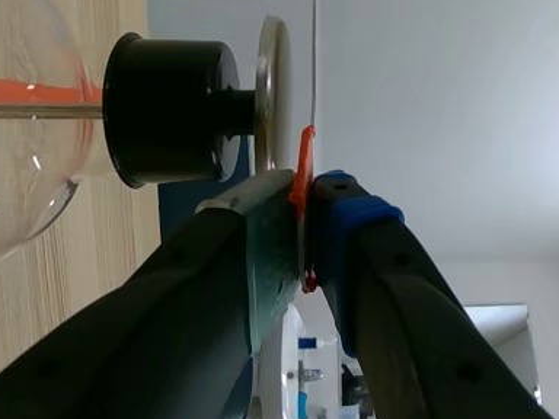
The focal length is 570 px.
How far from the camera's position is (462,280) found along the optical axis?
277.2 cm

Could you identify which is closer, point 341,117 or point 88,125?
point 88,125

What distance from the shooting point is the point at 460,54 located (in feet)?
4.271

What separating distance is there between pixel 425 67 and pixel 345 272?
1.355 m

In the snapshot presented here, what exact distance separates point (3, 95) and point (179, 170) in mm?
43

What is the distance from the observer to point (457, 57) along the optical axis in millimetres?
1314

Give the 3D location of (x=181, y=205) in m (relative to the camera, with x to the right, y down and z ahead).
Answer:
(-0.100, -0.004, 0.610)

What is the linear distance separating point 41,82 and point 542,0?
4.033 ft

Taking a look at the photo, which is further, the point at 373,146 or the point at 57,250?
the point at 373,146

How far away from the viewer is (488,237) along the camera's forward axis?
8.211 ft

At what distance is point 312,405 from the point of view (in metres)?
2.596

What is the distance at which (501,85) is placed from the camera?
4.606 ft

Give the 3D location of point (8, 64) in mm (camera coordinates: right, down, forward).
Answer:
(-64, -35, 144)

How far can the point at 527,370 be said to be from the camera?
8.474 ft

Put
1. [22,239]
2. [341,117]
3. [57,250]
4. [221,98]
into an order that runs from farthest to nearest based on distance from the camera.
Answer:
[341,117] → [57,250] → [22,239] → [221,98]

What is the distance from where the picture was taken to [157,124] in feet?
0.455

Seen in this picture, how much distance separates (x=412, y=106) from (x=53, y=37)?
145.7 centimetres

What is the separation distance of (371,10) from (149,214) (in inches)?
33.35

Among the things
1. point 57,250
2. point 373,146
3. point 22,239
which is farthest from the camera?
point 373,146

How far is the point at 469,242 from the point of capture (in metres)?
2.544

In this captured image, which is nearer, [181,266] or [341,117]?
[181,266]

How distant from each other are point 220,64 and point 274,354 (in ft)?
7.517

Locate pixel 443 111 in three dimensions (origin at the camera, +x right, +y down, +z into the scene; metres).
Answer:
(0.457, -0.275, 1.542)
